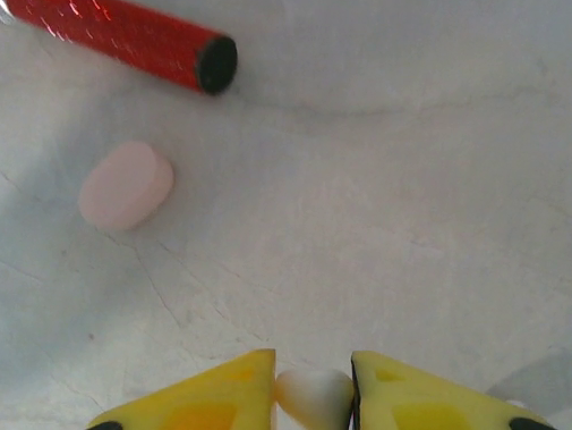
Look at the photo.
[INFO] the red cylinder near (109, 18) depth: 28.8 centimeters.
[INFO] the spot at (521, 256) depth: 21.1 centimeters.
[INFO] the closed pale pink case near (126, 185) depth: 26.9 centimeters.
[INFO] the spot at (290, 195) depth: 25.9 centimeters.
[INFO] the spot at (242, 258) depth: 25.9 centimeters.
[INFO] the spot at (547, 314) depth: 20.2 centimeters.
